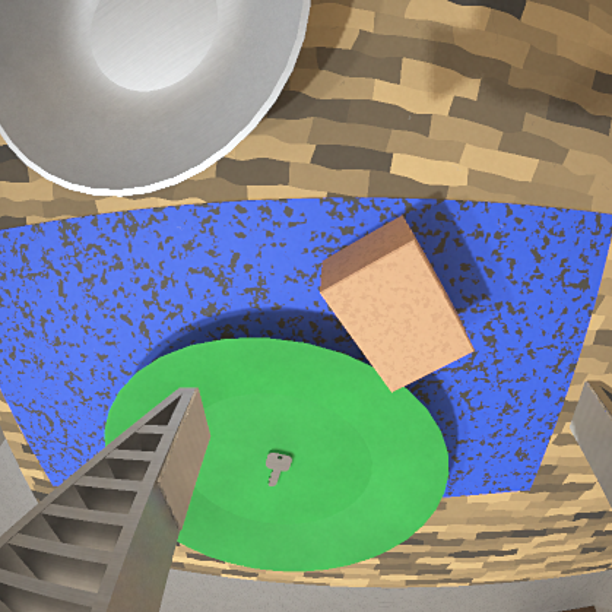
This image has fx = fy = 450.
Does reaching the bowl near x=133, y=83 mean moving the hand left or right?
left

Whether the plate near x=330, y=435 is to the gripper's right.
no

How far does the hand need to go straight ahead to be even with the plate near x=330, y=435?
16.7 cm

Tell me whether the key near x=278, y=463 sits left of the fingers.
yes

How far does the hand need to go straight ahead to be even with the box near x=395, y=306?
12.6 cm

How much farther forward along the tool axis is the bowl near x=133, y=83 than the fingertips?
16.0 cm

